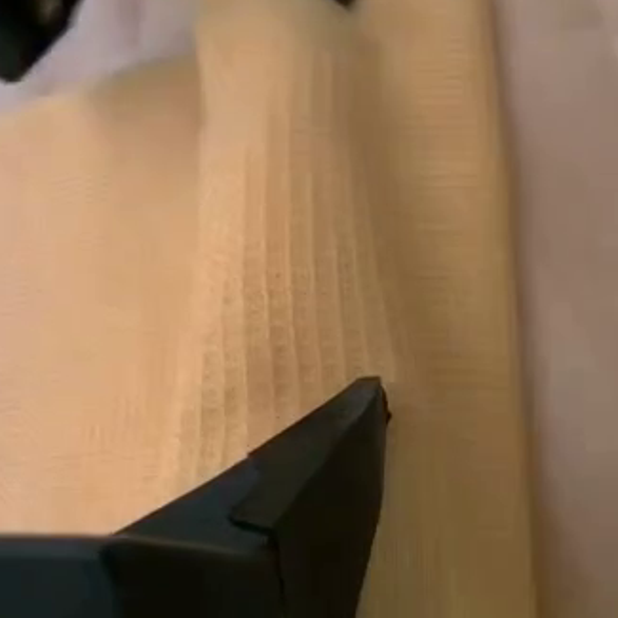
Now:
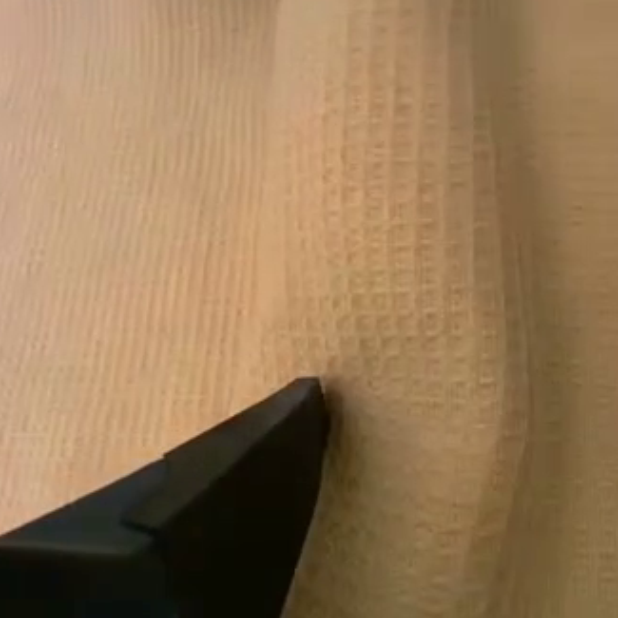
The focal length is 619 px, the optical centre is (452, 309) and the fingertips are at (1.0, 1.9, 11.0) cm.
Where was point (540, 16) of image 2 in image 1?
[403, 138]
